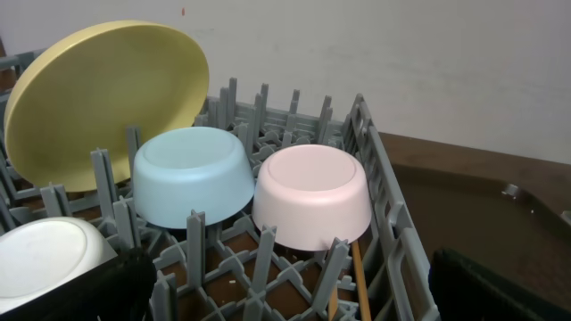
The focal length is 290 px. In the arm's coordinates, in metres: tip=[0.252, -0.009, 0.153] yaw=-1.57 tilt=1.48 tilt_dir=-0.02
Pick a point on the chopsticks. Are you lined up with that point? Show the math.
Chopsticks: pixel (359, 285)
Where the gripper would land if lowered straight down: below the picture
Error right in the picture ≈ 0.092 m
Error up in the picture ≈ 0.101 m
Picture right, in the arm's axes = (cos(yaw), sin(yaw)) = (cos(-1.57), sin(-1.57)) = (0.001, -1.000)
Picture up, in the arm's axes = (-sin(yaw), cos(yaw)) = (1.000, 0.001)
Move = error right * picture right + error up * picture up = 0.092 * (0.001, -1.000) + 0.101 * (1.000, 0.001) = (0.101, -0.092) m
Goal = tip + move = (0.252, -0.009) + (0.101, -0.092) = (0.353, -0.101) m
Length of the move = sqrt(0.101^2 + (-0.092)^2) = 0.137 m
Lined up (within 0.02 m)? 0.137 >= 0.02, so no
